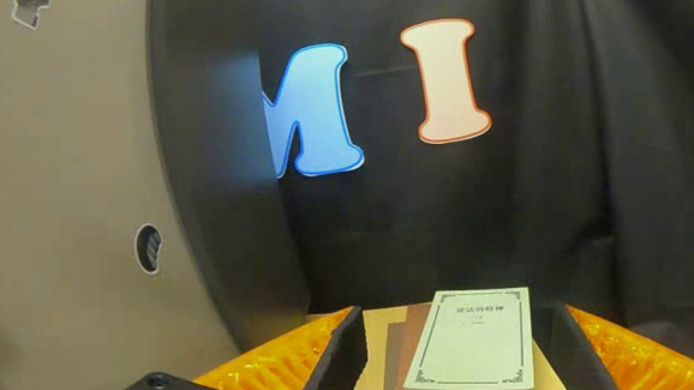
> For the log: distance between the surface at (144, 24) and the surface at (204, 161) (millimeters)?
about 172 millimeters
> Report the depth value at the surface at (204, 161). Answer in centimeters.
about 39.6 centimeters
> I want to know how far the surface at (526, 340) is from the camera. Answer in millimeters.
about 460 millimeters
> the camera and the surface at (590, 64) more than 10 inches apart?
yes
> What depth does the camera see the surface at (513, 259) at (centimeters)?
about 82.8 centimeters
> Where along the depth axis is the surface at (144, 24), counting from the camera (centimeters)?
about 28.2 centimeters
